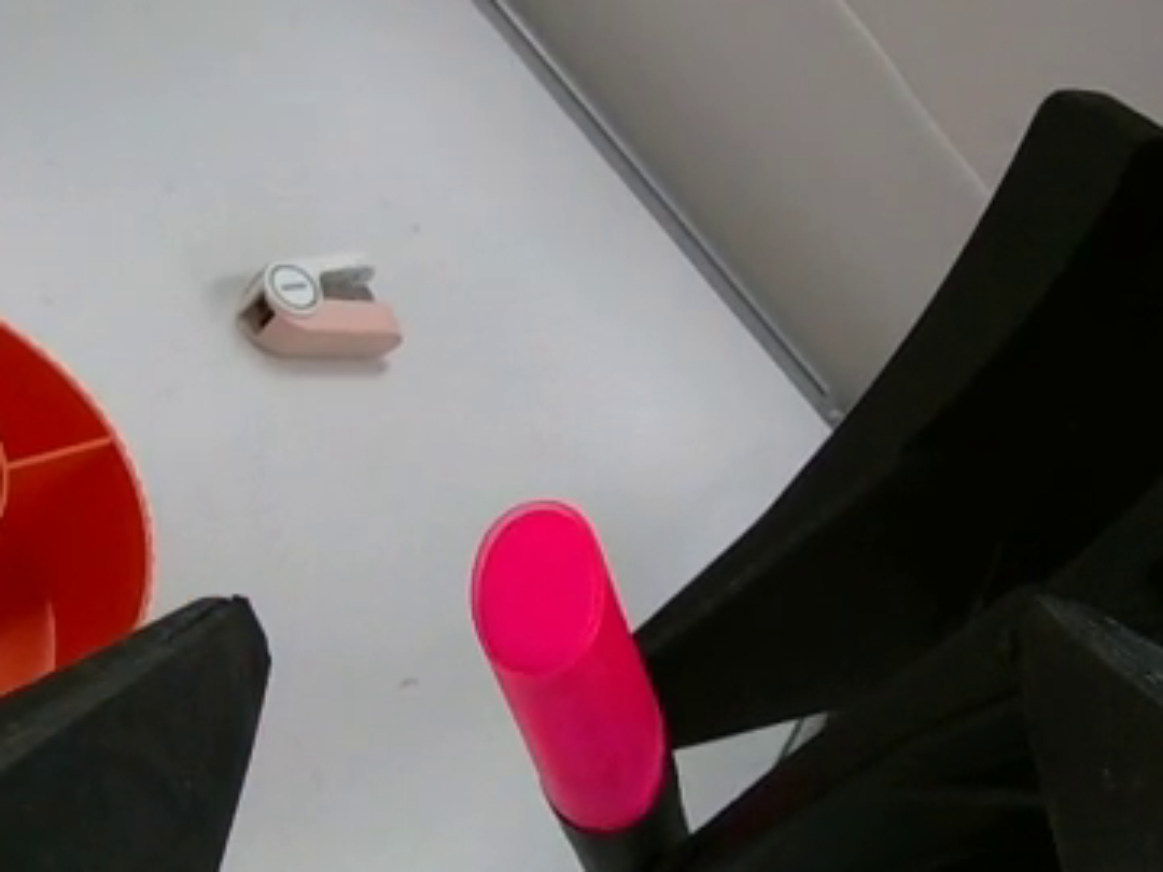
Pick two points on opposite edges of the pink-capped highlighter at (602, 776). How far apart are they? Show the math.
Real span: about 1.5 cm
Edges: (546, 797), (667, 752)
Apparent span = sqrt((667 - 546)^2 + (797 - 752)^2) = 129 px
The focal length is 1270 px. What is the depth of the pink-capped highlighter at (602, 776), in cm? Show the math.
Depth = focal length * real span / apparent span = 1270 * 1.5 / 129 = 14.8 cm
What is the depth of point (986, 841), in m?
0.180
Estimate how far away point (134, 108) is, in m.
0.535
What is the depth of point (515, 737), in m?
0.513
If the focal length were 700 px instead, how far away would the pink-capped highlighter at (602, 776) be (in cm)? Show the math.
Depth = focal length * real span / apparent span = 700 * 1.5 / 129 = 8.1 cm
